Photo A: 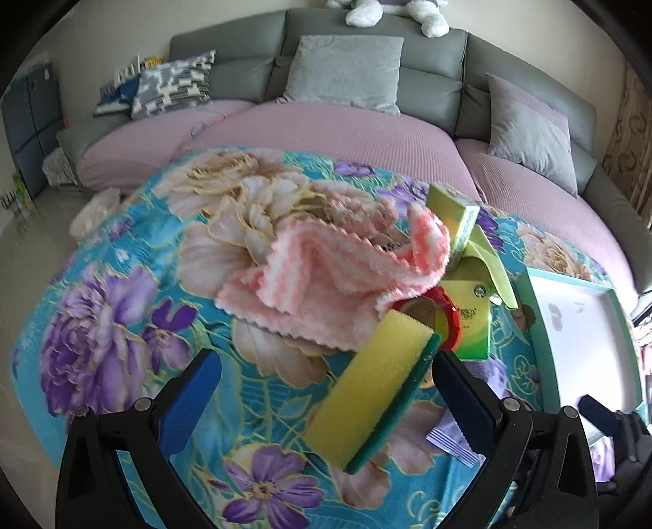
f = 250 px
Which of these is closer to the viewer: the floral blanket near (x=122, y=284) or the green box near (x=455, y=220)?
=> That would be the green box.
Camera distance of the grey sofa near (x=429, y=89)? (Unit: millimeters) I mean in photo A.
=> Somewhere near 671 millimeters.
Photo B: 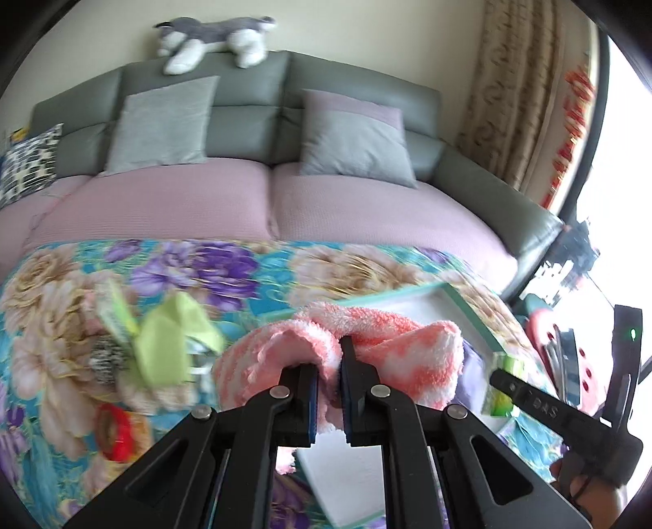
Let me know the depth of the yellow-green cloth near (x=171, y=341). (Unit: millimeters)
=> 182 millimeters or so.
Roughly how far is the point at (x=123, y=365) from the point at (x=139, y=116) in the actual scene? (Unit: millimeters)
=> That's roughly 889 millimeters.
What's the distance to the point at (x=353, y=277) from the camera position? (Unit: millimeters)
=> It's about 389 millimeters away.
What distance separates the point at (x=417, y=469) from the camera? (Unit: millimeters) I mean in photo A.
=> I'd say 140 millimeters.
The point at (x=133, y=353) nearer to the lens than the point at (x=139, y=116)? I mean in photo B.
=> Yes.
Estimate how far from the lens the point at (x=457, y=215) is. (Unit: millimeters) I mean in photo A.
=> Approximately 168 millimeters.
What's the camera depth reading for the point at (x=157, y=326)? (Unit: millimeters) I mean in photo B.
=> Approximately 189 millimeters.
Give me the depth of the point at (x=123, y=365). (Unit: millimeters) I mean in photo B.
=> Roughly 175 millimeters.
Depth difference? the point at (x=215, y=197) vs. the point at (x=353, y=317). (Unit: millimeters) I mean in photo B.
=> By about 398 millimeters.
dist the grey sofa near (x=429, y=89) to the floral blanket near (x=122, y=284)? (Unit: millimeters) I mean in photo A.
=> Approximately 1053 millimeters.
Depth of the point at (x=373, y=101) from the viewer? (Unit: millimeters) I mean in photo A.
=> That's 641 millimeters.
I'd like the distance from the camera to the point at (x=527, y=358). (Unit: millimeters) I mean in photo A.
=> Around 195 millimeters.
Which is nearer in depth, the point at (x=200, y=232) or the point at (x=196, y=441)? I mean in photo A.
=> the point at (x=196, y=441)
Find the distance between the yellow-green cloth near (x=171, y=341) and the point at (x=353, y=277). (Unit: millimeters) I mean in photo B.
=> It comes to 279 millimeters.
